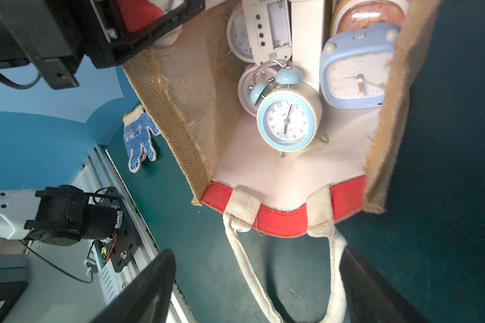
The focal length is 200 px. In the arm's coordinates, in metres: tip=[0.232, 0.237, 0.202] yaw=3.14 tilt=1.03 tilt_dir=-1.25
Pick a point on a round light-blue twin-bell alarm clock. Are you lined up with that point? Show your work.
Round light-blue twin-bell alarm clock: at (287, 120)
Going straight down, the gripper lands at: (327, 269)
Gap right in the image ~ -0.005 m
Gap up in the image ~ 0.140 m
Image right, in the arm's axes = (cos(yaw), sin(yaw)) = (cos(3.14), sin(3.14)) = (-1.000, 0.002)
Image up, in the arm's axes = (-sin(yaw), cos(yaw)) = (-0.002, -1.000)
Move = gap right * image right + gap up * image up = -0.005 * (-1.000, 0.002) + 0.140 * (-0.002, -1.000) = (0.005, -0.140) m
Goal = tip + move = (0.232, 0.237) + (0.005, -0.140) = (0.237, 0.097) m
Length of the move = sqrt(0.005**2 + (-0.140)**2) = 0.140 m
Lined up (within 0.02 m)? 0.140 >= 0.02, so no
